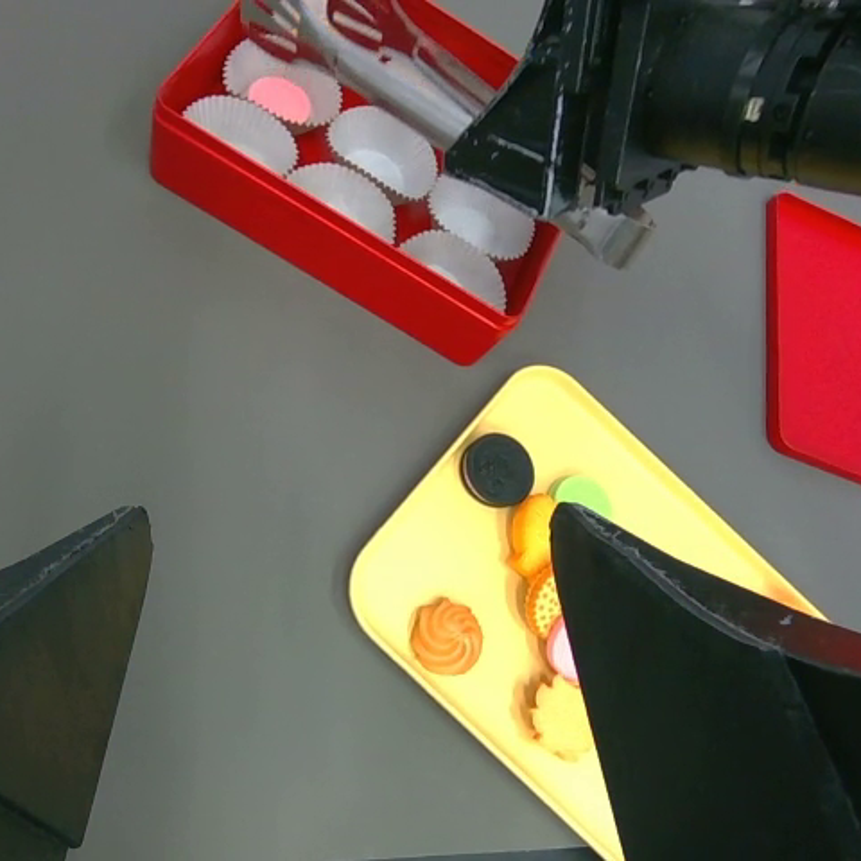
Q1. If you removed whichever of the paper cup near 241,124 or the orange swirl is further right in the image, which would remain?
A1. The paper cup.

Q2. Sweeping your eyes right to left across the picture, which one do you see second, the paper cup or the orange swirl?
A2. The paper cup.

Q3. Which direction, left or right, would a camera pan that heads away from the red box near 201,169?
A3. Right.

